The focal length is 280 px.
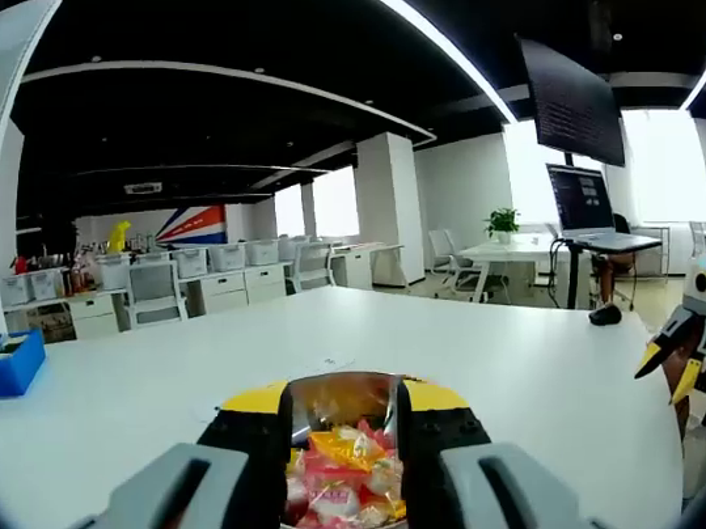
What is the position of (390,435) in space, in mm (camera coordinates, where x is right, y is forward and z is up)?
(36, 217, -157)

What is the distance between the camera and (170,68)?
1678 millimetres

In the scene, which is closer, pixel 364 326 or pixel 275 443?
pixel 275 443

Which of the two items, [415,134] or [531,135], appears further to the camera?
[415,134]

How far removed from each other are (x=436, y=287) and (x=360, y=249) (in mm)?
1369

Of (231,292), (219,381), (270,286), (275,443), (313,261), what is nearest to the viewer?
(275,443)

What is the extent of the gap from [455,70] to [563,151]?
288.0 cm

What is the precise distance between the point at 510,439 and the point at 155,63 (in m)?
3.02

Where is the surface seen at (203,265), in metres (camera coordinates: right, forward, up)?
(-1.218, 2.025, -0.015)

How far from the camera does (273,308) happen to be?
3.072 feet

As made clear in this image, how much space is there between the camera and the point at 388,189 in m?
4.19

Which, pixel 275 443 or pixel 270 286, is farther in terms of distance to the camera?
pixel 270 286

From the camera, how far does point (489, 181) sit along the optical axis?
418.8cm

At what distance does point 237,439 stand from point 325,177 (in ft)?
19.26

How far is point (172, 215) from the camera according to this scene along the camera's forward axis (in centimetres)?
588.0

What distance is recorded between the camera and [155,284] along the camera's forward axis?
5.684ft

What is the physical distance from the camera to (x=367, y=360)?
49.9 centimetres

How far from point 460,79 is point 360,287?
9.738 ft

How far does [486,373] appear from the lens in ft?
1.26

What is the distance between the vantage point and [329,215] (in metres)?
5.63

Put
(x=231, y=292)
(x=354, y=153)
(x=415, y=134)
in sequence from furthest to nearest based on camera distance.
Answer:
1. (x=354, y=153)
2. (x=415, y=134)
3. (x=231, y=292)

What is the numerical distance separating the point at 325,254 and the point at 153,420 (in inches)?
101.20

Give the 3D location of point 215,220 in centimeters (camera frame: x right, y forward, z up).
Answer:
(-317.5, 576.7, 99.5)
